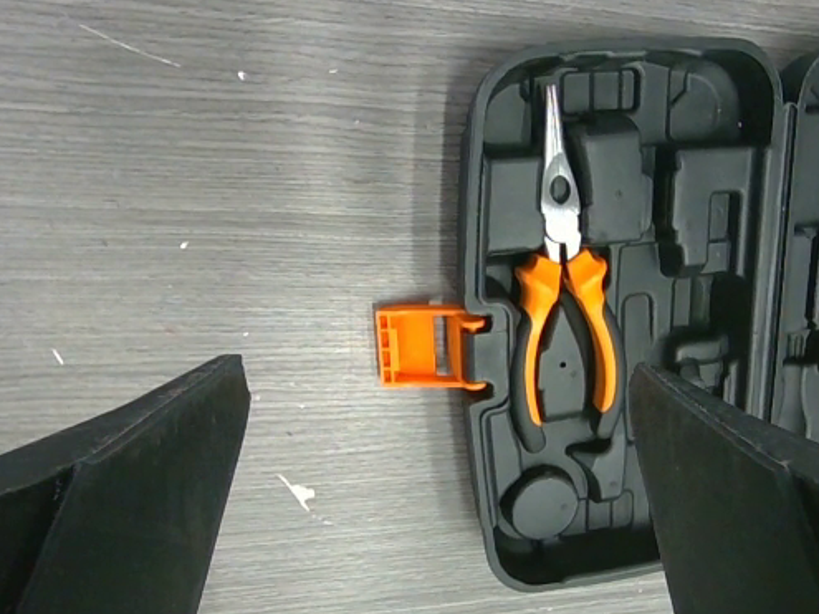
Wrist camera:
Which should a helper touch first if told to work through the objects from left to right in this photo, the pliers @ <566, 260> or the flipped-out orange latch @ <407, 348>?
The flipped-out orange latch.
After rotating the photo 90 degrees counterclockwise, is the flipped-out orange latch @ <407, 348> higher or lower than the pliers @ <566, 260>?
Lower.
One statement says the case @ <780, 220> is right of the image centre; another says it is left. Which should be accepted, the second or the first?
The first.
If the image centre were the origin and the x-axis pointed left, would the case @ <780, 220>'s x value be positive or negative?
Negative.
